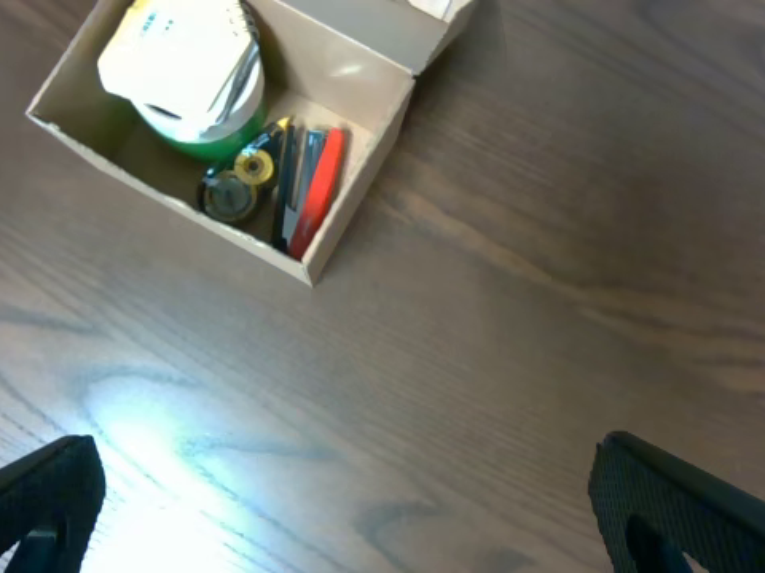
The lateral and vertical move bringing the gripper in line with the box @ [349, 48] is 2 mm right and 71 mm up.
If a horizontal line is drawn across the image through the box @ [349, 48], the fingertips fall below it.
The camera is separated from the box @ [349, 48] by 319 mm.
